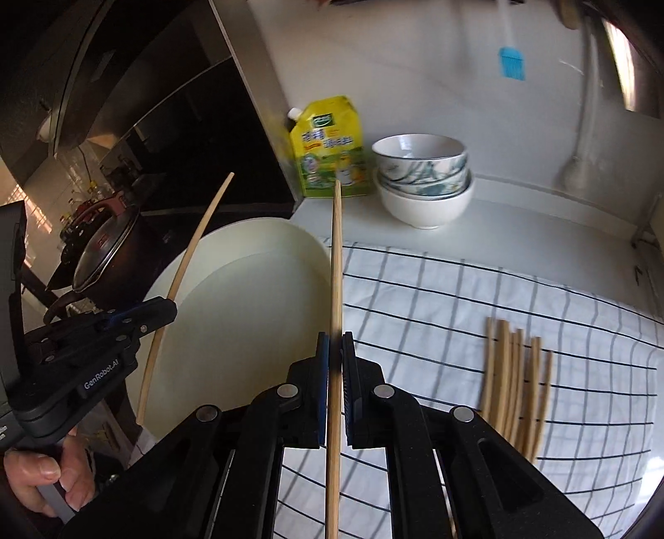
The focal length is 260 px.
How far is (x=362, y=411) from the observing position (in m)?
0.07

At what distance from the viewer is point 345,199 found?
43.1 centimetres

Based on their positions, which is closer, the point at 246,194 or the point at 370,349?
the point at 370,349

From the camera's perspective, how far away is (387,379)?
0.780 ft

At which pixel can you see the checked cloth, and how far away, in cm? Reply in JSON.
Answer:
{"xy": [436, 299], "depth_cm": 27.1}

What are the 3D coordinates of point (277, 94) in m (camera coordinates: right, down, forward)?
(-0.090, -0.307, 0.326)

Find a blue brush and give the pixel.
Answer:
(512, 62)

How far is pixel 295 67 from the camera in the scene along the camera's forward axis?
295 mm

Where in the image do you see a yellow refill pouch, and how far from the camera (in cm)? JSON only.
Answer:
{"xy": [327, 149], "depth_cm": 38.6}

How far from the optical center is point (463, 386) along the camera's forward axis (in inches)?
8.32

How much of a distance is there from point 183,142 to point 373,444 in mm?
566

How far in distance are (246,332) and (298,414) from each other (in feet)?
0.76

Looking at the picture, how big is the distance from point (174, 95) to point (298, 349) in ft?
1.58

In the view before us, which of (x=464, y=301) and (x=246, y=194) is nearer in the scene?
(x=464, y=301)

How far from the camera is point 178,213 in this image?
0.62 metres

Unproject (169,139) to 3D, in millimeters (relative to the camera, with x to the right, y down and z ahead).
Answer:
(-350, -308, 398)

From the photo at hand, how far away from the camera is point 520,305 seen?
231 millimetres

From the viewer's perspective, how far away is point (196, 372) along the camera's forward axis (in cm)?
26.5

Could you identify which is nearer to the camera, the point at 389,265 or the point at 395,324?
the point at 395,324

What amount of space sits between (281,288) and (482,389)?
0.25 meters
